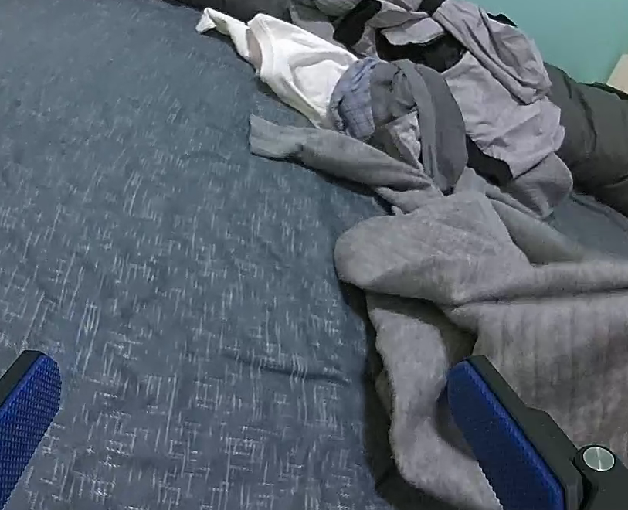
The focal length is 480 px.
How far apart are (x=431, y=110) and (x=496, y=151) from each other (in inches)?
9.25

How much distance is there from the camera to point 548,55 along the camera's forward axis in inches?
46.55

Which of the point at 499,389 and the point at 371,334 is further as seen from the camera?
the point at 371,334

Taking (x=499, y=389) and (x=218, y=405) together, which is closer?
(x=499, y=389)

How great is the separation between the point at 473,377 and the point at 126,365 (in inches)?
8.12

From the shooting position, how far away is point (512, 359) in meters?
0.254

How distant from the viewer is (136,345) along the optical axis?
264mm

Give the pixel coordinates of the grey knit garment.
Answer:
[546, 306]

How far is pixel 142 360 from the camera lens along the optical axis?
0.260 m

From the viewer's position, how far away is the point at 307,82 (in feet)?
2.009

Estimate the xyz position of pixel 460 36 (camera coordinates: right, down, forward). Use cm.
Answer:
(27.7, -38.6, 77.1)

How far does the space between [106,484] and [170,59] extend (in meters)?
0.522

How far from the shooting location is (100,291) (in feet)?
0.902

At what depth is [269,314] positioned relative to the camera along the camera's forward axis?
33.5cm

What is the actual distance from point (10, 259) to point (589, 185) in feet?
3.695

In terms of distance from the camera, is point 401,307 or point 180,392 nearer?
point 180,392

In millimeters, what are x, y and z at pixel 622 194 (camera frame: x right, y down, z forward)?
(761, -126, 980)

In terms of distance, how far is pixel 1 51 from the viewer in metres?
0.405
